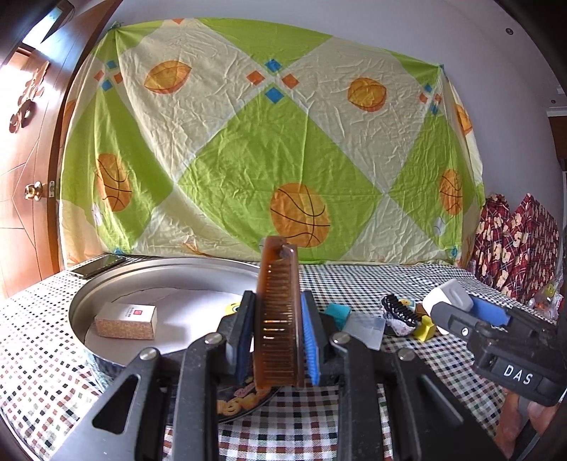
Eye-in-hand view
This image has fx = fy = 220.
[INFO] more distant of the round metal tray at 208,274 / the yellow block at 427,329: the round metal tray
